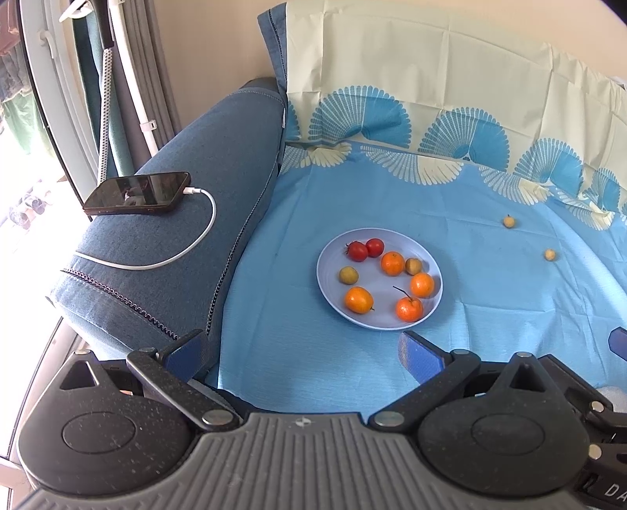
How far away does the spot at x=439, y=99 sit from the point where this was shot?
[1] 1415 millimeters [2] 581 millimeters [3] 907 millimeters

2

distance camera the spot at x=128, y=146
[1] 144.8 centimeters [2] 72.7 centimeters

2

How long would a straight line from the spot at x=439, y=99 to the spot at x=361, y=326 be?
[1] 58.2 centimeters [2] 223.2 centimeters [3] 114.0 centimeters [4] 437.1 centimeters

1

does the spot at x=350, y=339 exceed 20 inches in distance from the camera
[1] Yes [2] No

2

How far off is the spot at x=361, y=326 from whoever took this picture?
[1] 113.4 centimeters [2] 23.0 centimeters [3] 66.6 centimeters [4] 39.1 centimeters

4

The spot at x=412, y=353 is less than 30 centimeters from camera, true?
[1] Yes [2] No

1

